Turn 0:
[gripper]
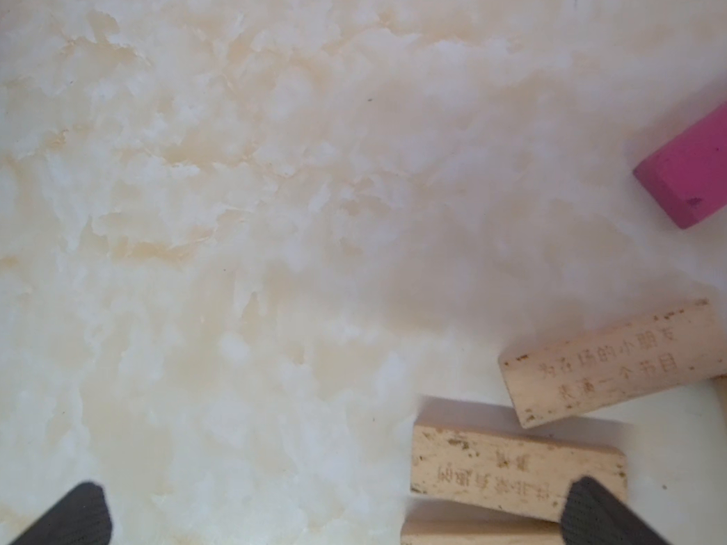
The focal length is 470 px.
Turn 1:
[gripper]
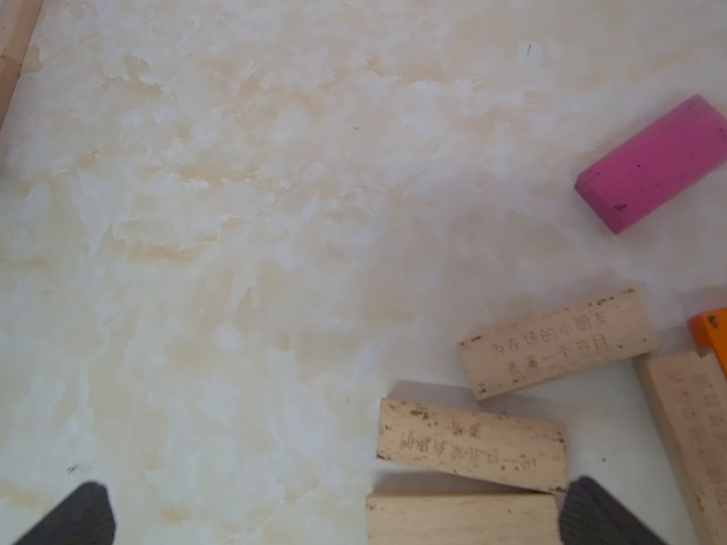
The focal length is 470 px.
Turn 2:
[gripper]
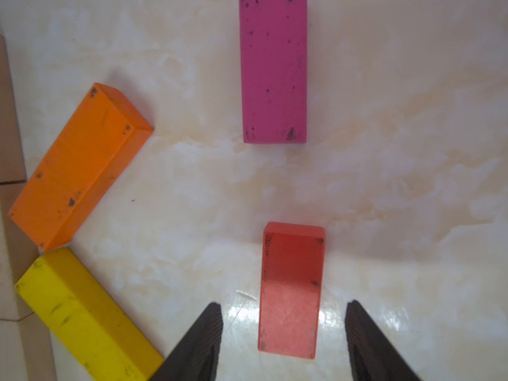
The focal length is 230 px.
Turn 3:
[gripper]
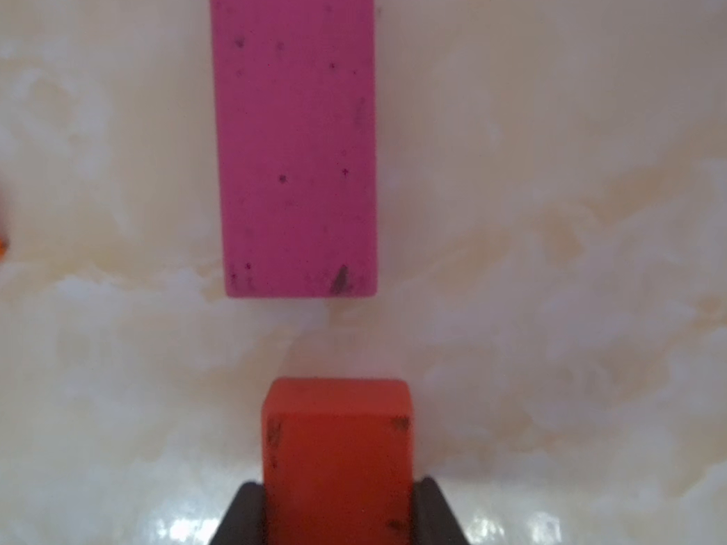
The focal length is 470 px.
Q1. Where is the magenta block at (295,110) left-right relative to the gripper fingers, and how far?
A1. Close to 0.007 meters to the left.

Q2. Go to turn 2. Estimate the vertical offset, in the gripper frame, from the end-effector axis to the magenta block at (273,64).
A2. You need 0.088 meters up.

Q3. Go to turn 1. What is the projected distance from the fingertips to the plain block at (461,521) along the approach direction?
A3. Estimated 0.059 meters.

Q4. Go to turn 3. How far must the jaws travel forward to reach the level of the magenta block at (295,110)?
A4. 0.022 meters ahead.

